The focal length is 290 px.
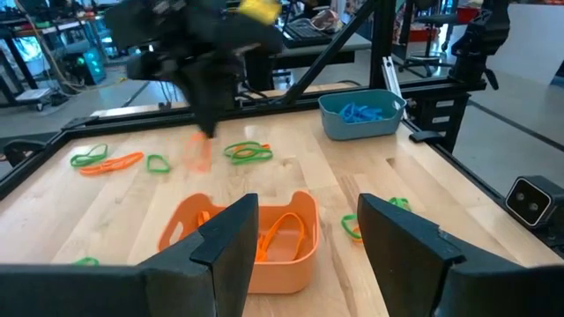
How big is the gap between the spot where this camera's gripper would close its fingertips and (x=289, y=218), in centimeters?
23.5

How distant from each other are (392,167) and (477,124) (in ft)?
7.576

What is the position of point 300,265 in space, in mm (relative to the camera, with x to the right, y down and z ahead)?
(14, 90, 247)

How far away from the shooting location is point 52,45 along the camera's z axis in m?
3.856

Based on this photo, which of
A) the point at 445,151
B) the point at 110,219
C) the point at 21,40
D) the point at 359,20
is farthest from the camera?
the point at 21,40

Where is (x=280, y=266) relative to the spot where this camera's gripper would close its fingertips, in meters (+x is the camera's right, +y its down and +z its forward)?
(-0.013, 0.071, 0.134)

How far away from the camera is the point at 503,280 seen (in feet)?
0.148

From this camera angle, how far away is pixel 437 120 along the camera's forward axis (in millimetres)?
729

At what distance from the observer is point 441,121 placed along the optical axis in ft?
2.398

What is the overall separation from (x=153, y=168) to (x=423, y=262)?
0.511 m

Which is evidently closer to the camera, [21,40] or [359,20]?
[359,20]

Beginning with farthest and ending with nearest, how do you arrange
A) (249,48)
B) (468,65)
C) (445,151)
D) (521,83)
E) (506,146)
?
(521,83) > (506,146) > (468,65) > (445,151) > (249,48)

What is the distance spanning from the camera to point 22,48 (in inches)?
140.39

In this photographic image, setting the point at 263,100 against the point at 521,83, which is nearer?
the point at 263,100

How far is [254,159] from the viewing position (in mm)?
505

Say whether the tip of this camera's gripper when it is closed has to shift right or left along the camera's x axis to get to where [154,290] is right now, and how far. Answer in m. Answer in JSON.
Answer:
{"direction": "left", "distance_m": 0.027}

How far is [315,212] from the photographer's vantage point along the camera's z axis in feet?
0.964

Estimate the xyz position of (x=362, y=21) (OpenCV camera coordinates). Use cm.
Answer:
(16.5, -29.5, 59.8)

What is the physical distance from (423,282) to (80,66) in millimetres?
5188

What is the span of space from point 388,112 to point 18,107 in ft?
15.756

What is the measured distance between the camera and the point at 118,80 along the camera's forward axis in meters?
4.315

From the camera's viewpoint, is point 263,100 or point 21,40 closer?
point 263,100

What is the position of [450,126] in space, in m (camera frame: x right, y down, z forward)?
(0.432, -0.091, 0.736)

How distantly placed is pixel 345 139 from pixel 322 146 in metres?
0.046

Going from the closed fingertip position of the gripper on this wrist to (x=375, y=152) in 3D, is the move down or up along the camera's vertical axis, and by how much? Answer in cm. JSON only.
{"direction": "up", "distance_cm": 3.4}

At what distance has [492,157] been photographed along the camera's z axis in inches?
73.38

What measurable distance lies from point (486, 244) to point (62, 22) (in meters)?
5.343
